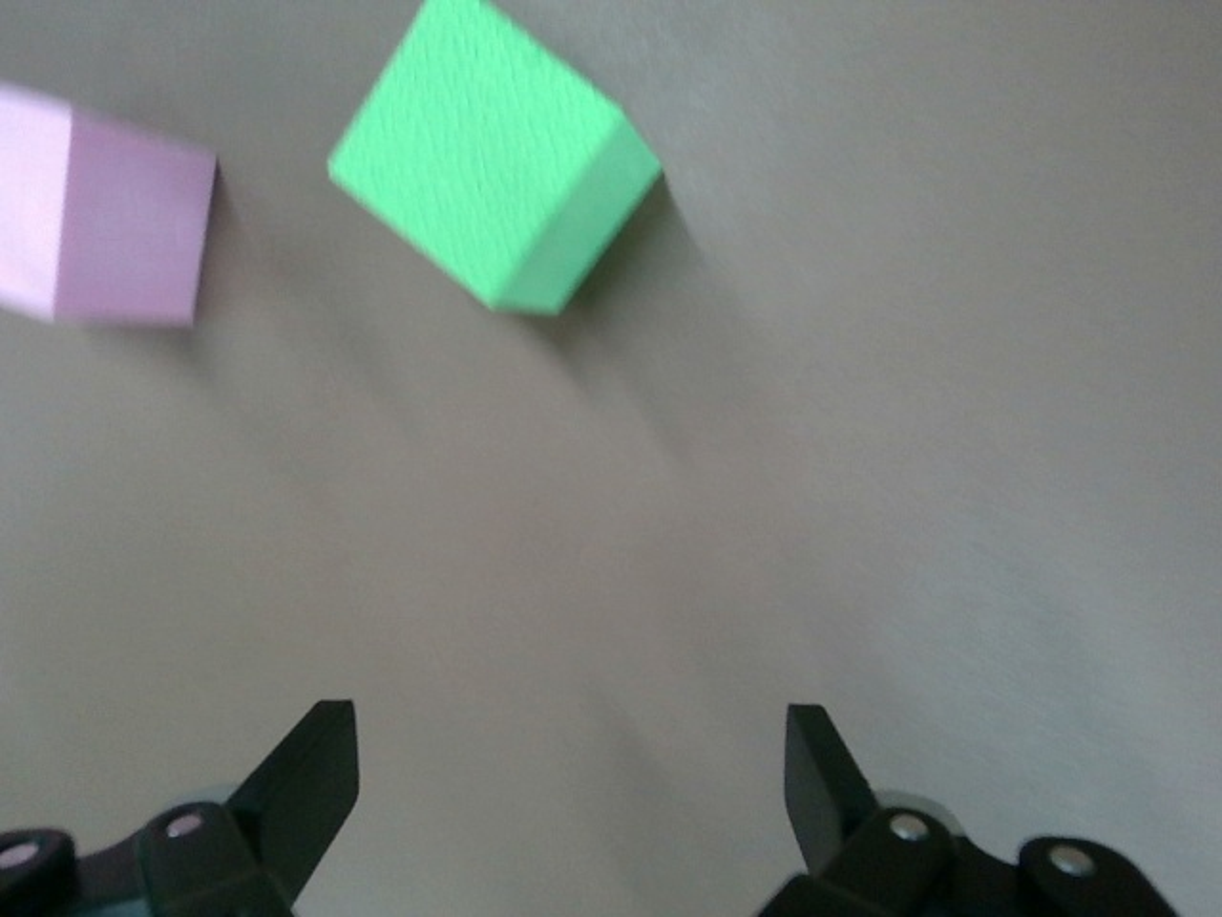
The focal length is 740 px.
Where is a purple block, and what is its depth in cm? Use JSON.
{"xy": [104, 199], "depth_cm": 23.6}
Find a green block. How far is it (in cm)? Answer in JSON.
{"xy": [485, 151], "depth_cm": 19.3}
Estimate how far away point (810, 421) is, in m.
0.25
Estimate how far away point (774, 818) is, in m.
0.27
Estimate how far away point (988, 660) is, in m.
0.25
